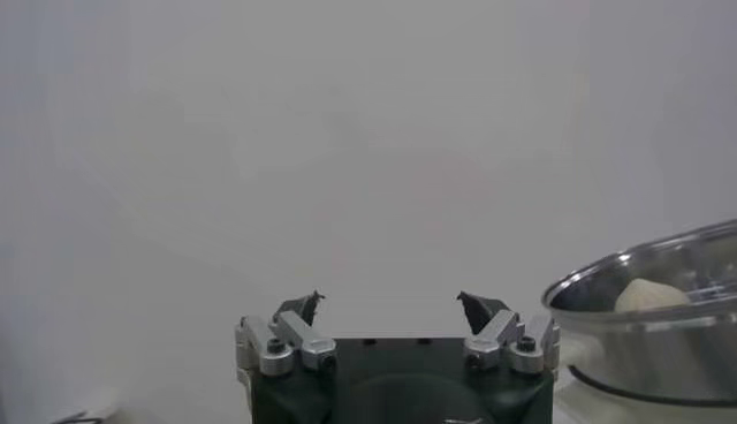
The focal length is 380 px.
**Say how much deeper the spot at <517, 266> sits than the spot at <623, 319>. A rough figure will do.**
Approx. 36 cm.

**In the actual world, the spot at <623, 319> is how far from the spot at <681, 77>? A rough figure will do.**
Approx. 64 cm.

**Depth estimate for the spot at <290, 30>, please. A rough figure will do.**
Approx. 67 cm.

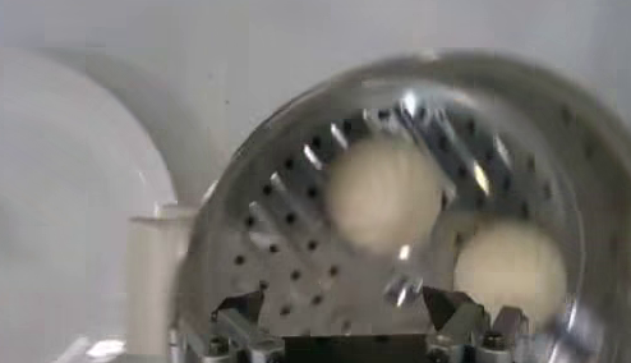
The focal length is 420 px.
**In the actual world, the spot at <473, 147> is how far from the spot at <552, 345>? A rough figure will do.**
Approx. 16 cm.

**Depth estimate for the spot at <552, 345>, please. A rough figure will do.**
Approx. 29 cm.

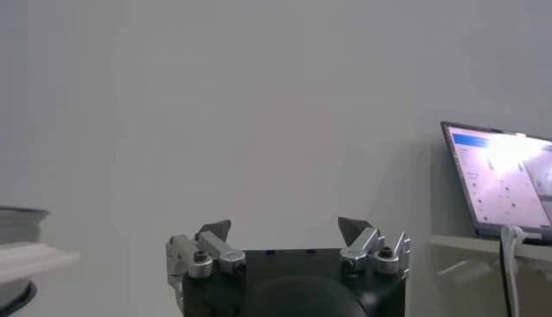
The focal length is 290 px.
**In the actual world, the spot at <254, 262> is how far from the spot at <366, 97>? A rough figure will do.**
Approx. 55 cm.

**Depth estimate for the spot at <518, 205>, please. A rough figure will do.**
Approx. 55 cm.

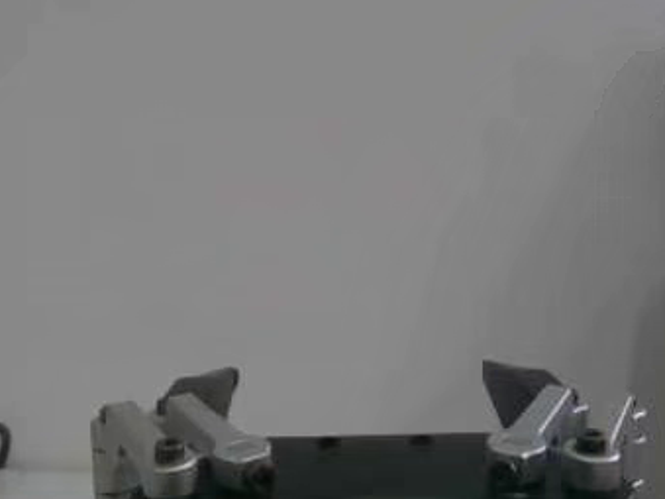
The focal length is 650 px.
**In the actual world, the spot at <48, 103> is how far from the spot at <144, 295>? A rough figure will do.**
Approx. 17 cm.

**Depth estimate for the spot at <85, 484>, please. A rough figure will do.**
Approx. 50 cm.

